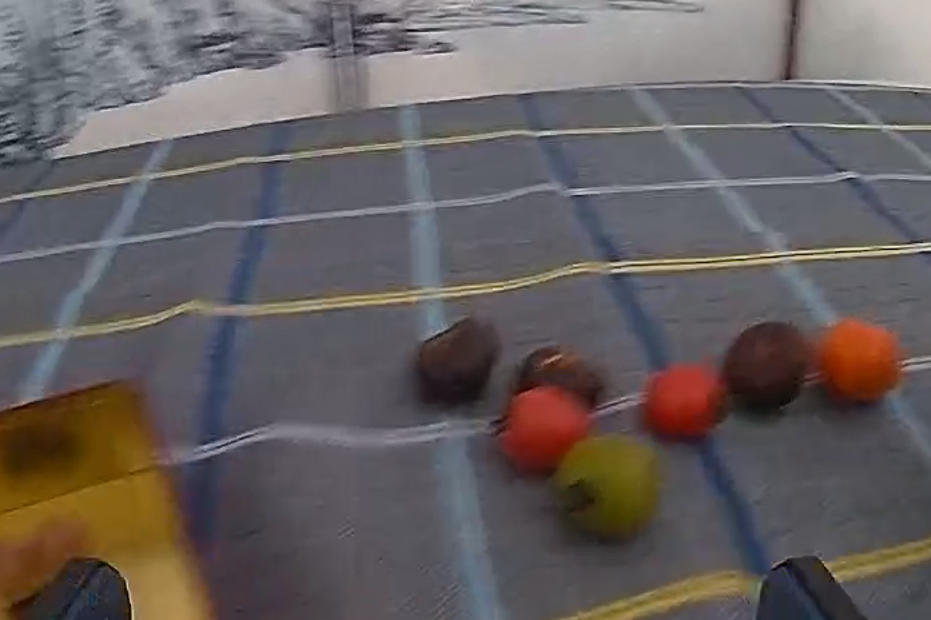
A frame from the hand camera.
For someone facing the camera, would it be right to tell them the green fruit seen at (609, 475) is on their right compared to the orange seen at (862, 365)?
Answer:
yes
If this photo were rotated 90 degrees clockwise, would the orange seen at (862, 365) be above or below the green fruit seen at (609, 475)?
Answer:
below
